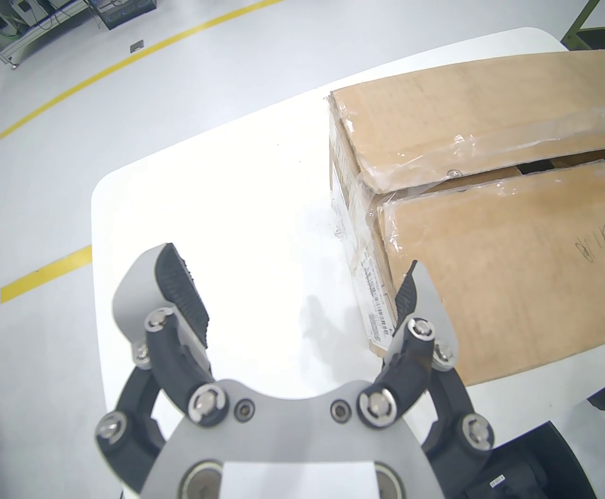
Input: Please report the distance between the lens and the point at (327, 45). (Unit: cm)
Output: 134.2 centimetres
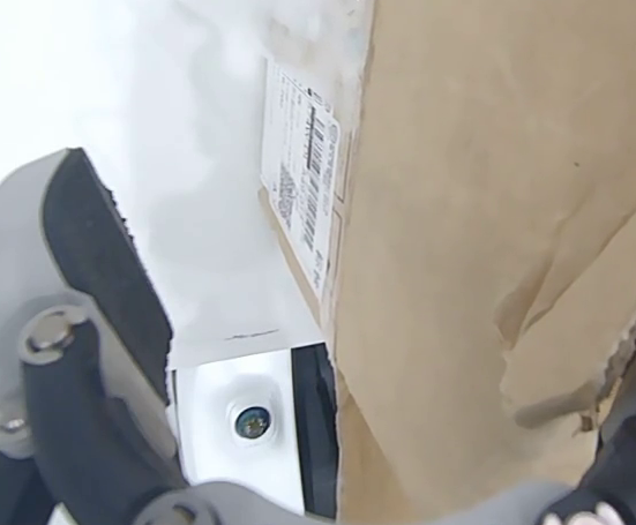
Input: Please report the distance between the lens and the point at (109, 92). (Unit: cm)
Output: 30.2 centimetres
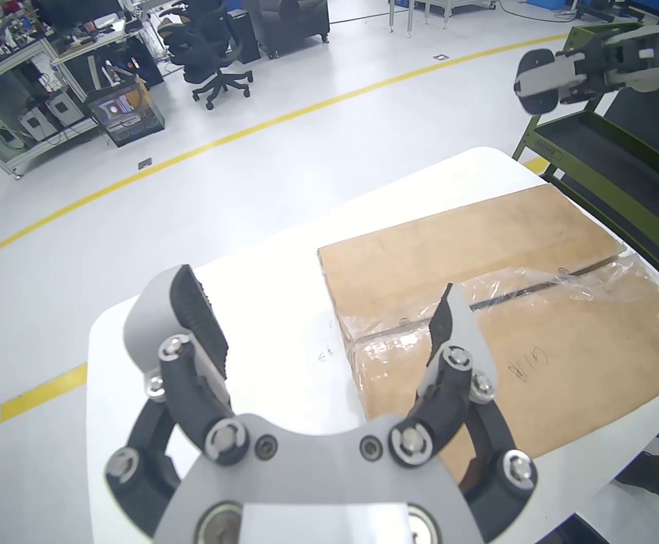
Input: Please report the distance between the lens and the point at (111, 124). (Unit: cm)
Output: 205.4 centimetres
